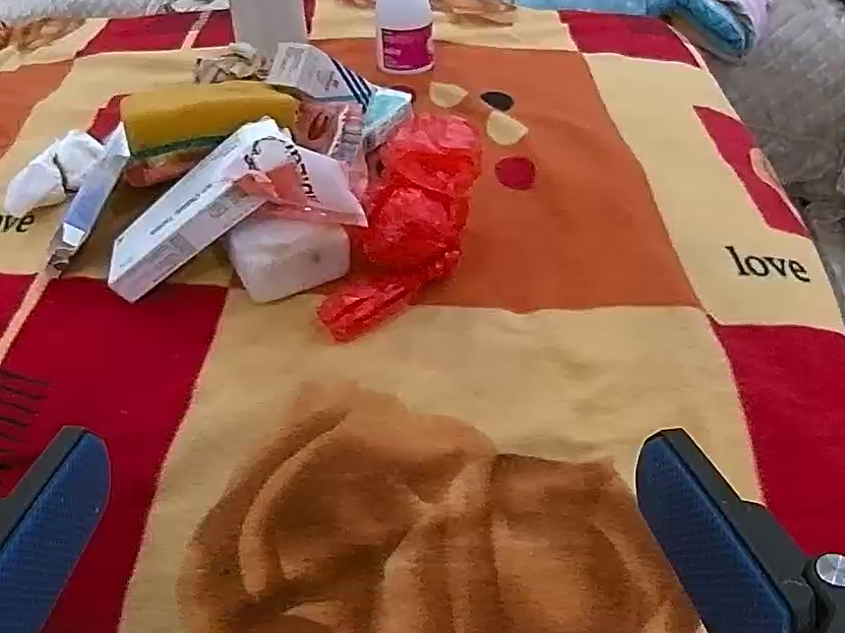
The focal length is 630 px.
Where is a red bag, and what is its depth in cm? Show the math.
Position in the image: (410, 217)
Edge pixels: (367, 219), (460, 249)
Size in the image = sqrt((460 - 367)^2 + (249 - 219)^2) = 98 px
Real size: about 5.0 cm
Depth = focal length * real size / size in the image = 630 * 5.0 / 98 = 32.1 cm
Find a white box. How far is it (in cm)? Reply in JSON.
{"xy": [196, 223], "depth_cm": 31.4}
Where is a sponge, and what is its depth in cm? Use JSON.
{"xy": [206, 121], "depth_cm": 33.4}
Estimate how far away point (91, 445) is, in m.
0.108
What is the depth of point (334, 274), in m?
0.333
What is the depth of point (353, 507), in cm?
23.4
